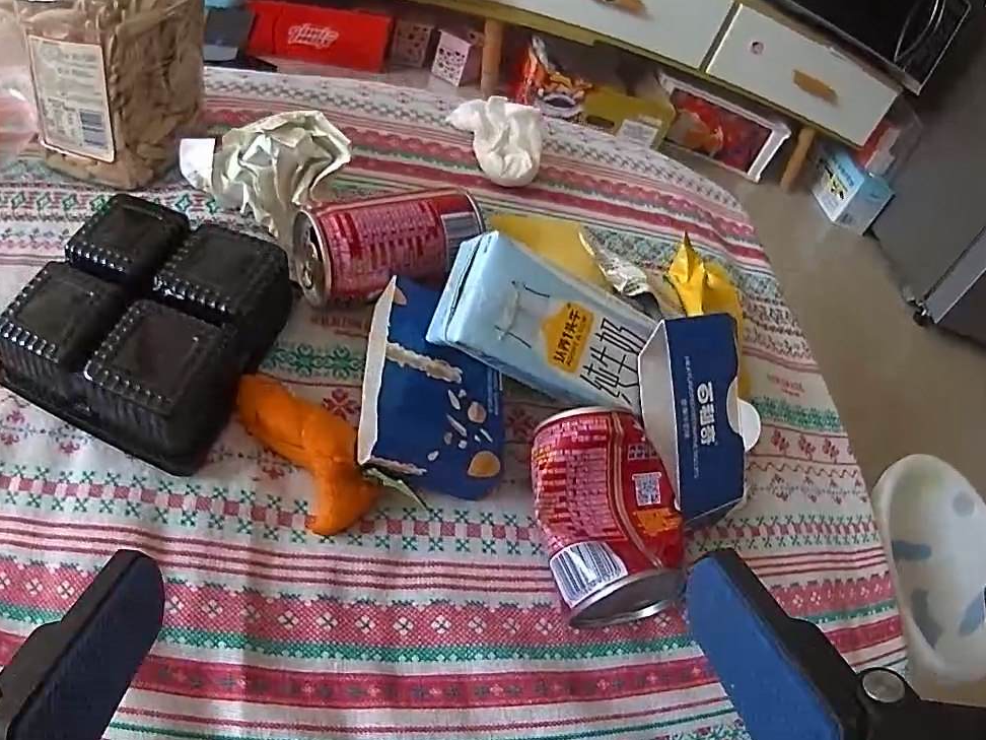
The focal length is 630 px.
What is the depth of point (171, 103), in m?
0.319
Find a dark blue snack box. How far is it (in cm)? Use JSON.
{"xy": [426, 402], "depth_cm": 25.2}
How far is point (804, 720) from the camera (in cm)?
5.7
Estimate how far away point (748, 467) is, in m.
0.315
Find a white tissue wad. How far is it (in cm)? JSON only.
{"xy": [507, 143], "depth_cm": 39.8}
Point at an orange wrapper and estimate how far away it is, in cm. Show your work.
Position in the image: (314, 443)
Edge pixels: (263, 374), (358, 522)
Apparent span = sqrt((358 - 263)^2 + (522 - 374)^2) = 176 px
Physical span ≈ 7.2 cm
Depth = focal length * physical span / apparent span = 630 * 7.2 / 176 = 25.8 cm
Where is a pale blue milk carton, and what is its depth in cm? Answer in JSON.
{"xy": [538, 326], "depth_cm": 25.2}
